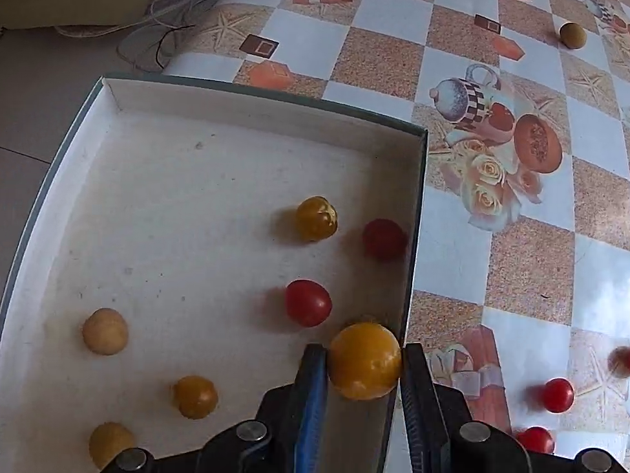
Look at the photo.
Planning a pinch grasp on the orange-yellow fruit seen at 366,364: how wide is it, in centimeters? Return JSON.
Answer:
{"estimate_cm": 2.1}
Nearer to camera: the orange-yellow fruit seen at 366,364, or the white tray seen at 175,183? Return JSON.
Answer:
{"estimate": "orange-yellow fruit"}
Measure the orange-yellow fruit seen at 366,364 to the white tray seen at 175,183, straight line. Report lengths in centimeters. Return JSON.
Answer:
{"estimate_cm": 17.1}
